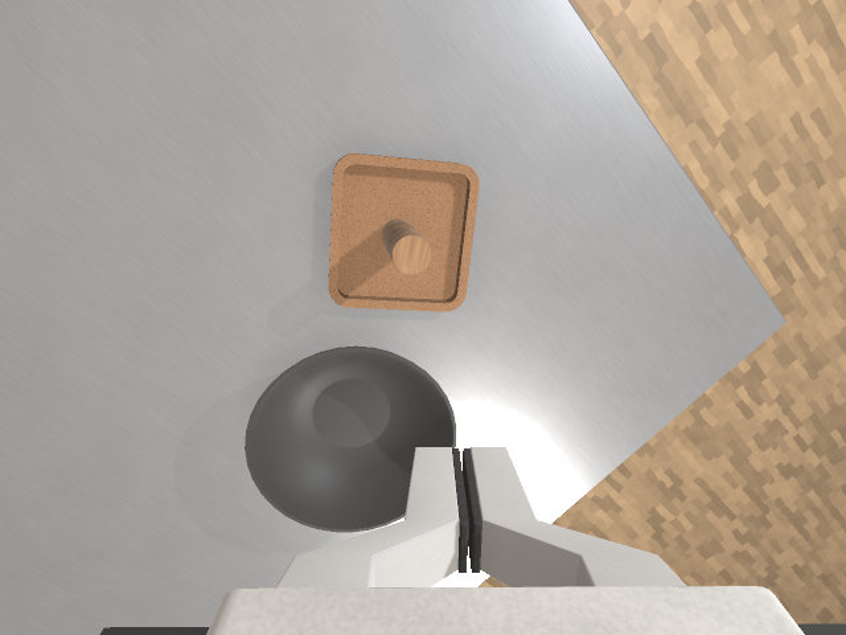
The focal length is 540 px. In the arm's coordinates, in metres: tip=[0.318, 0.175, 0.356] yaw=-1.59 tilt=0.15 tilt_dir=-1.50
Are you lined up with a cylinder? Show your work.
Cylinder: pixel (406, 246)
Spot straight below the gripper: (366, 225)
Offset right in the picture ≈ 0.024 m
Offset up in the picture ≈ -0.003 m
Picture right, in the arm's axes = (cos(yaw), sin(yaw)) = (cos(-1.59), sin(-1.59)) = (-0.019, -1.000)
Picture up, in the arm's axes = (-sin(yaw), cos(yaw)) = (1.000, -0.019)
Move = offset right × picture right + offset up × picture up = 0.024 × (-0.019, -1.000) + (-0.003) × (1.000, -0.019) = (-0.003, -0.024) m
Goal = tip + move = (0.318, 0.175) + (-0.003, -0.024) = (0.315, 0.151) m
Length of the move = √((-0.003)² + (-0.024)²) = 0.024 m
Lined up (within 0.02 m)? 0.024 ≥ 0.02, so no
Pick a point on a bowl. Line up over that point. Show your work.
Bowl: pixel (345, 437)
Spot straight below the gripper: (366, 225)
Offset right in the picture ≈ -0.026 m
Offset up in the picture ≈ -0.203 m
Picture right, in the arm's axes = (cos(yaw), sin(yaw)) = (cos(-1.59), sin(-1.59)) = (-0.019, -1.000)
Picture up, in the arm's axes = (-sin(yaw), cos(yaw)) = (1.000, -0.019)
Move = offset right × picture right + offset up × picture up = -0.026 × (-0.019, -1.000) + (-0.203) × (1.000, -0.019) = (-0.203, 0.030) m
Goal = tip + move = (0.318, 0.175) + (-0.203, 0.030) = (0.115, 0.205) m
Length of the move = √((-0.203)² + 0.030²) = 0.205 m
Lined up already (within 0.02 m)? 0.205 ≥ 0.02, so no
